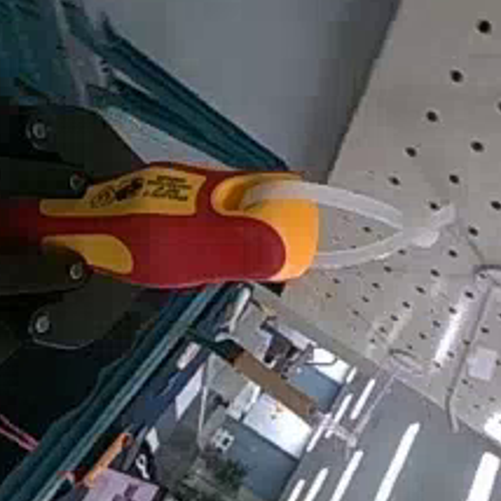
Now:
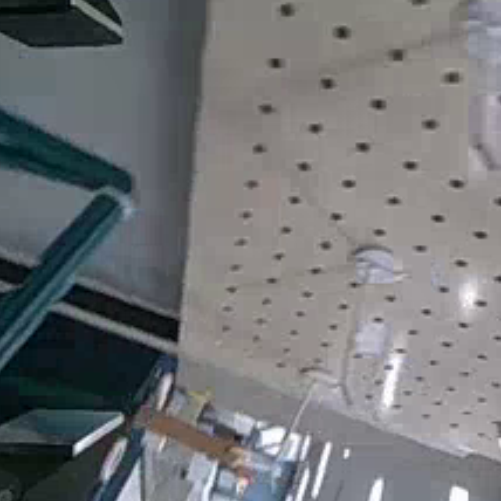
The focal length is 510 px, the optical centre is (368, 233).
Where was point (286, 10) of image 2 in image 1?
[485, 27]
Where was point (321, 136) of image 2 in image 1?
[482, 155]
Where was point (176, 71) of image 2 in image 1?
[343, 53]
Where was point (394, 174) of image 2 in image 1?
out of view
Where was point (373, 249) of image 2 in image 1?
out of view
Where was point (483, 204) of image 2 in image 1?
out of view
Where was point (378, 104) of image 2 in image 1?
out of view
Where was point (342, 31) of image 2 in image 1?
out of view
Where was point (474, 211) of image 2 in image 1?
out of view
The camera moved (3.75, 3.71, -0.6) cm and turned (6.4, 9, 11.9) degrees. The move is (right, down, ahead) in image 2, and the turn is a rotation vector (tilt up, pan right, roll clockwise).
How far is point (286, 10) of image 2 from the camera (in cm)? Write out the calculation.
Same point in image 1: (485, 27)
Lens distortion: small
Without the rotation = (485, 27) rotated by (-6.4, -9, -11.9) degrees = (364, 83)
Disparity in x = 364 - 286 = 78 px
Pixels from centre = 364 - 368 = -4 px
Depth = (focal length * move right - pixels from centre * move ahead) / disparity = (510 * 3.75 - (-4) * (-0.6)) / 78 = (1912.5 - 2.4) / 78 = 1910.1 / 78 = 24.5 cm
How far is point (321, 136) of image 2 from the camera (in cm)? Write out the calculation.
Same point in image 1: (482, 155)
Lens distortion: small
Without the rotation = (482, 155) rotated by (-6.4, -9, -11.9) degrees = (388, 200)
Disparity in x = 388 - 321 = 67 px
Pixels from centre = 388 - 368 = 20 px
Depth = (focal length * move right - pixels from centre * move ahead) / disparity = (510 * 3.75 - 20 * (-0.6)) / 67 = (1912.5 - (-12)) / 67 = 1924.5 / 67 = 28.7 cm
